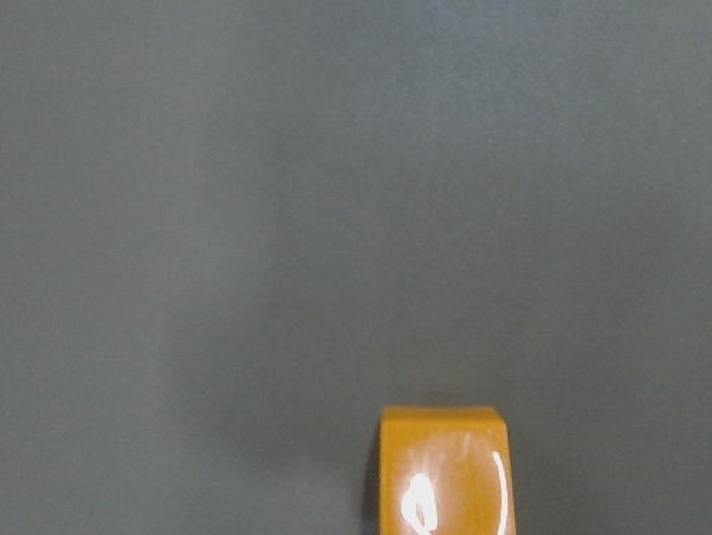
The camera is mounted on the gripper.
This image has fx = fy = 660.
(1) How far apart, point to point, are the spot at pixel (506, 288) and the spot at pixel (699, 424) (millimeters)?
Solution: 67
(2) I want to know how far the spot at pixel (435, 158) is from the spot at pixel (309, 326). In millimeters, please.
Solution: 61
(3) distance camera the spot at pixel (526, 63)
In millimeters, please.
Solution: 190
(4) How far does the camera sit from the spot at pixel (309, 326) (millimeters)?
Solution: 194
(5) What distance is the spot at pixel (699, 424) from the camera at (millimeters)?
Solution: 186
